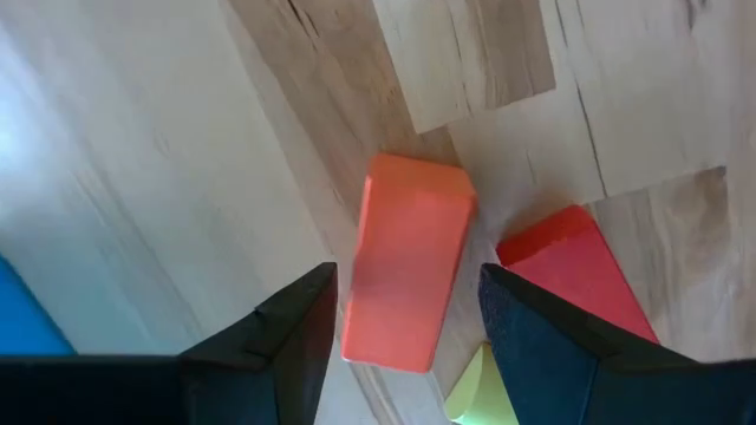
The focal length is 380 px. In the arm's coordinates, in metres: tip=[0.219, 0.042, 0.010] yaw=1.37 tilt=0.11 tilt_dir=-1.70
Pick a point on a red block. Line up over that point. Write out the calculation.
Red block: pixel (577, 274)
Spot straight below the gripper: (415, 282)
Gap right in the image ≈ 0.049 m
Gap up in the image ≈ -0.002 m
Image right, in the arm's axes = (cos(yaw), sin(yaw)) = (cos(1.37), sin(1.37)) = (0.199, 0.980)
Image up, in the arm's axes = (-sin(yaw), cos(yaw)) = (-0.980, 0.199)
Move = gap right × image right + gap up × image up = 0.049 × (0.199, 0.980) + (-0.002) × (-0.980, 0.199) = (0.012, 0.048) m
Target = tip + move = (0.219, 0.042) + (0.012, 0.048) = (0.231, 0.090) m
Distance to move = √(0.012² + 0.048²) = 0.049 m
Lined up to begin with (within 0.02 m)? 0.049 ≥ 0.02, so no
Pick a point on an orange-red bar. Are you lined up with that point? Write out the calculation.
Orange-red bar: pixel (406, 278)
Spot straight below the gripper: (415, 282)
Gap right in the image ≈ -0.003 m
Gap up in the image ≈ 0.004 m
Image right, in the arm's axes = (cos(yaw), sin(yaw)) = (cos(1.37), sin(1.37)) = (0.199, 0.980)
Image up, in the arm's axes = (-sin(yaw), cos(yaw)) = (-0.980, 0.199)
Move = gap right × image right + gap up × image up = -0.003 × (0.199, 0.980) + 0.004 × (-0.980, 0.199) = (-0.005, -0.002) m
Target = tip + move = (0.219, 0.042) + (-0.005, -0.002) = (0.214, 0.040) m
Distance to move = √((-0.005)² + (-0.002)²) = 0.005 m
Lined up (within 0.02 m)? 0.005 < 0.02, so yes
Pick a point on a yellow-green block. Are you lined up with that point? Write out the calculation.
Yellow-green block: pixel (483, 391)
Spot straight below the gripper: (415, 282)
Gap right in the image ≈ 0.026 m
Gap up in the image ≈ -0.055 m
Image right, in the arm's axes = (cos(yaw), sin(yaw)) = (cos(1.37), sin(1.37)) = (0.199, 0.980)
Image up, in the arm's axes = (-sin(yaw), cos(yaw)) = (-0.980, 0.199)
Move = gap right × image right + gap up × image up = 0.026 × (0.199, 0.980) + (-0.055) × (-0.980, 0.199) = (0.059, 0.015) m
Target = tip + move = (0.219, 0.042) + (0.059, 0.015) = (0.278, 0.057) m
Distance to move = √(0.059² + 0.015²) = 0.061 m
Lined up (within 0.02 m)? 0.061 ≥ 0.02, so no
